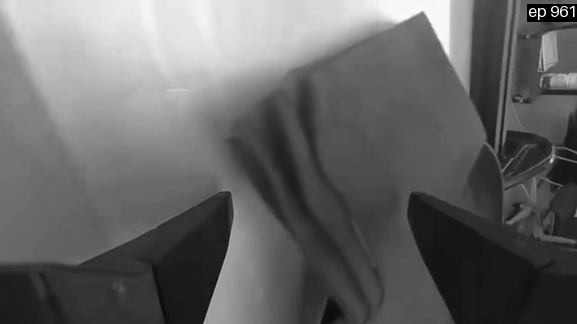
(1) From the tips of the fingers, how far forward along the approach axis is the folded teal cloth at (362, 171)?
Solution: 2.4 centimetres
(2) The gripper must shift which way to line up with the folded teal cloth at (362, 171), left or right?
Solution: right
